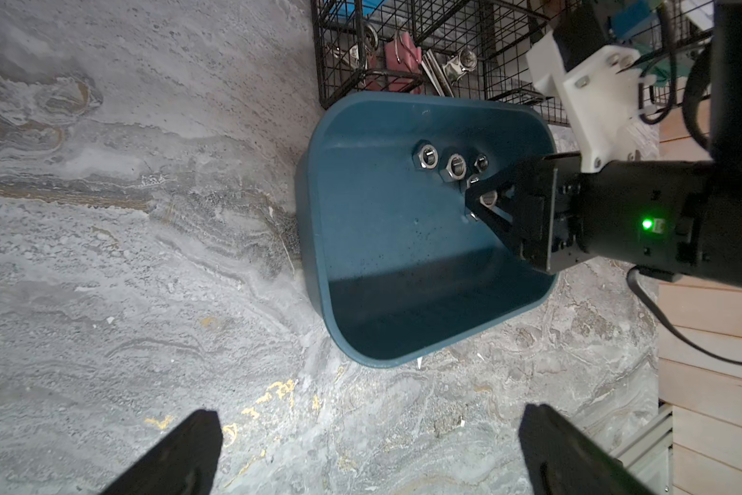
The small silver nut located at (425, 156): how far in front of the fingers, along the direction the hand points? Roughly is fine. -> 9in
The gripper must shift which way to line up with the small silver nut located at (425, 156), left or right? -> Right
